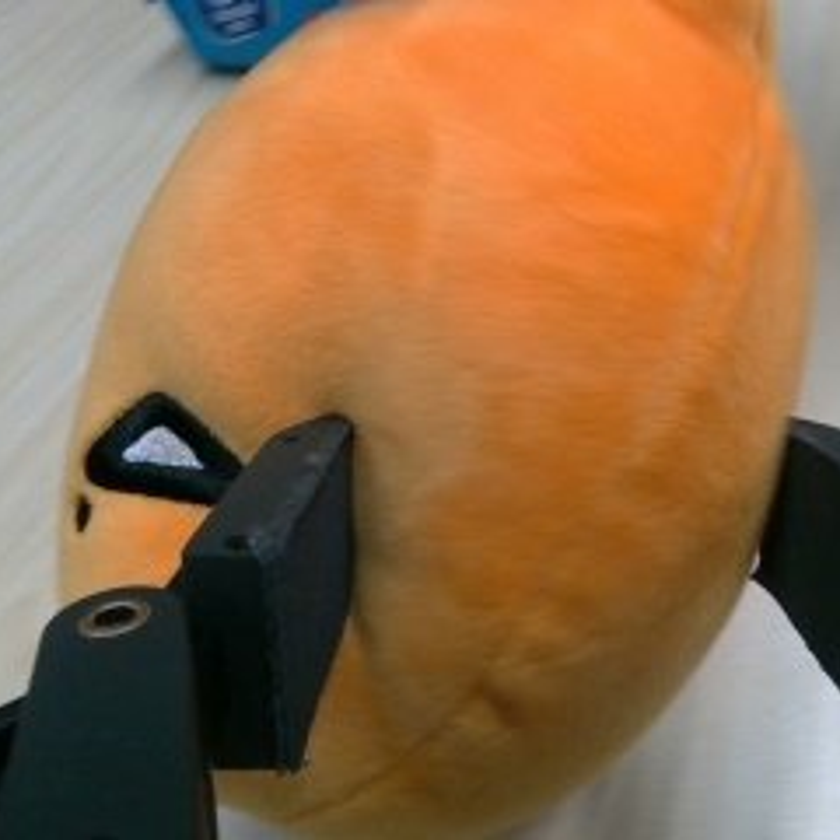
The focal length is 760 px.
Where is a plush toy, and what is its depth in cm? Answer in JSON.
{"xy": [467, 253], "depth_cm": 8.1}
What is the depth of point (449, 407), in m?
0.080
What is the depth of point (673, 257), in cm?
8.2
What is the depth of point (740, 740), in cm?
14.7
